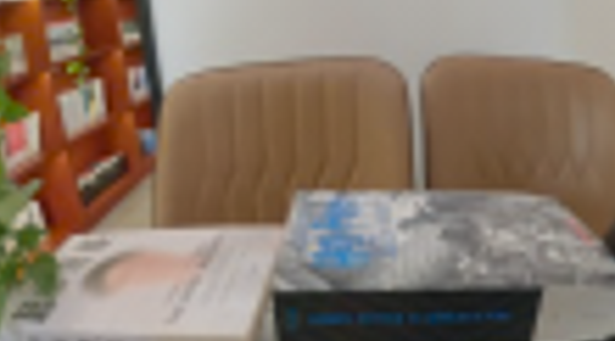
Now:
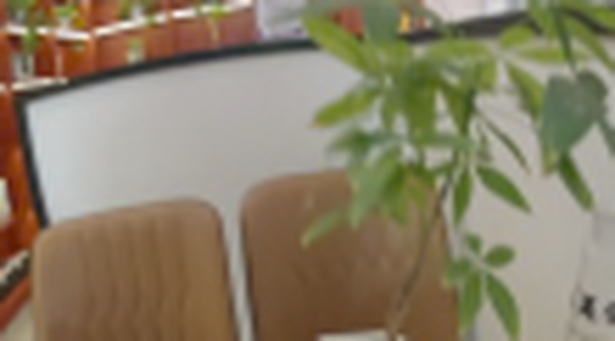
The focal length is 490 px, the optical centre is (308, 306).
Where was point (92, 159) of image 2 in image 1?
[221, 36]
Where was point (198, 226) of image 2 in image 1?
[378, 88]
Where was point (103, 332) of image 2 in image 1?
[242, 204]
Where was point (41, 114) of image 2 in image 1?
out of view
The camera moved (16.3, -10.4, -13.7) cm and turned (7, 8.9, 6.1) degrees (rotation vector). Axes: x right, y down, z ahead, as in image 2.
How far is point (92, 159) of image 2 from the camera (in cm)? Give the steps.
In image 1: (221, 36)
Lens distortion: too large to triangulate
Depth by eye ~ 131.5 cm
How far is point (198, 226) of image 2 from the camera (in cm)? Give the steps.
In image 1: (378, 88)
Lens distortion: too large to triangulate
Depth by eye ~ 85.7 cm
